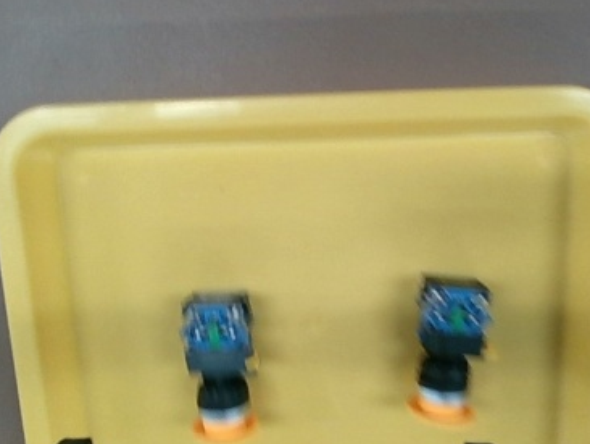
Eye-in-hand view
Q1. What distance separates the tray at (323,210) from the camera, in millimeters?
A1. Approximately 354 mm.

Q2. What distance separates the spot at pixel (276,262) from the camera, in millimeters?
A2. Approximately 361 mm.

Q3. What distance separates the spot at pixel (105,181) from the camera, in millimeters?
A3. Approximately 359 mm.

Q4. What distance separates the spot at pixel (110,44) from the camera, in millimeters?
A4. Approximately 346 mm.

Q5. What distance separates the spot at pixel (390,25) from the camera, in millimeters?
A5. Approximately 334 mm.

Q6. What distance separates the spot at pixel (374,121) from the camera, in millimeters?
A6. Approximately 322 mm.

